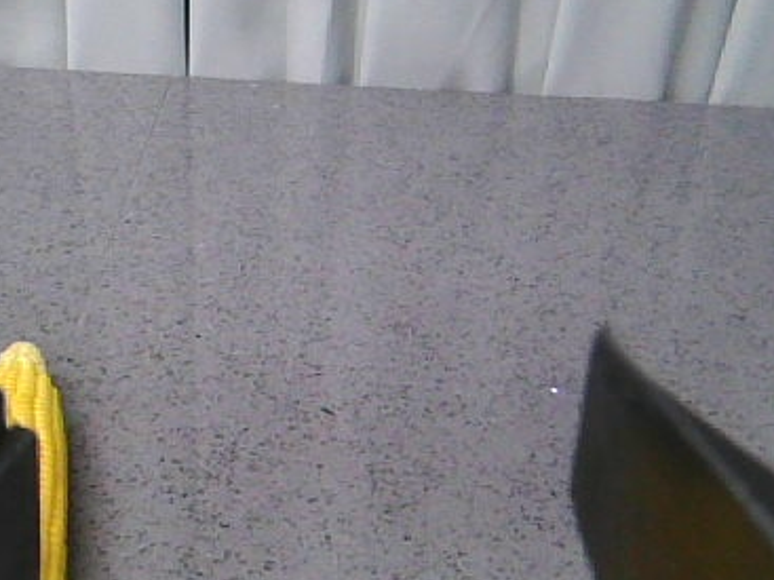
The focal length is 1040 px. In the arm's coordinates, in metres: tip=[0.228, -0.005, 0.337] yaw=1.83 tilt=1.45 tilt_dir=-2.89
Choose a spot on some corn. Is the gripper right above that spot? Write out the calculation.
Corn: pixel (41, 397)
Going straight down, the gripper lands: below the image
Offset right in the image ≈ -0.098 m
Offset up in the image ≈ 0.234 m
Image right, in the arm's axes = (cos(yaw), sin(yaw)) = (cos(1.83), sin(1.83)) = (-0.256, 0.967)
Image up, in the arm's axes = (-sin(yaw), cos(yaw)) = (-0.967, -0.256)
Move = offset right × image right + offset up × image up = -0.098 × (-0.256, 0.967) + 0.234 × (-0.967, -0.256) = (-0.201, -0.155) m
Target = tip + move = (0.228, -0.005) + (-0.201, -0.155) = (0.027, -0.160) m
Length of the move = √((-0.201)² + (-0.155)²) = 0.254 m
Lined up (within 0.02 m)? 0.254 ≥ 0.02, so no
